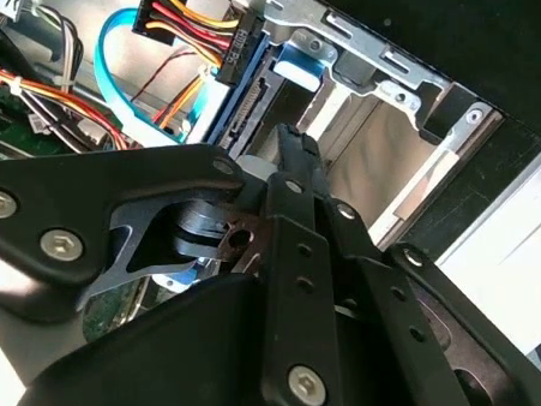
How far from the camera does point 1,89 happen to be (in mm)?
322

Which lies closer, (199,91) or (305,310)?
(305,310)

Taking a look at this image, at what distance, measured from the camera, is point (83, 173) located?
0.289ft

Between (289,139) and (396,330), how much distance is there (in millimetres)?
86

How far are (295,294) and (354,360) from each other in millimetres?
16

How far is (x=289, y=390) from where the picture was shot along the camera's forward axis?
0.063 m

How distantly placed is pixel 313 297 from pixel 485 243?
35.0 centimetres

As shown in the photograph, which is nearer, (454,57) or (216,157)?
(216,157)

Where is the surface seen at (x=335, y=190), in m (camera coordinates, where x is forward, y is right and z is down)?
(0.321, 0.043, -0.009)

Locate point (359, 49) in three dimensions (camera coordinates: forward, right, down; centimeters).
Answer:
(15.0, 2.8, -4.9)

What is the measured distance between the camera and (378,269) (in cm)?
10.3

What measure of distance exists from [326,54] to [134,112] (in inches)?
2.66

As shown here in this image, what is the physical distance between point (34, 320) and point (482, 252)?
15.28 inches

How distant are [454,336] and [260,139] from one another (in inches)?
4.19

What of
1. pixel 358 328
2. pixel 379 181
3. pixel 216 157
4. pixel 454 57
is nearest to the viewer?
pixel 358 328

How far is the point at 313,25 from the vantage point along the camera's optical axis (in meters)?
0.147

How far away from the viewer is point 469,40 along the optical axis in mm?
142

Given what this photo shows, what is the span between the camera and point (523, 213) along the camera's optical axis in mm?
374

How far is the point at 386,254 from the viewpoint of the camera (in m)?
0.121

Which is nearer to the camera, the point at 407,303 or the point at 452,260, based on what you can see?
the point at 407,303

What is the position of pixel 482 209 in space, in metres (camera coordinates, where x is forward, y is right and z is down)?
(0.172, 0.076, 0.002)

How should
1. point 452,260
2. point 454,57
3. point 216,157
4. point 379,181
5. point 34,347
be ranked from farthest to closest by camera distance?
point 452,260 > point 379,181 > point 454,57 > point 216,157 > point 34,347

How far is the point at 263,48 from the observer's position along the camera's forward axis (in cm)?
16.7
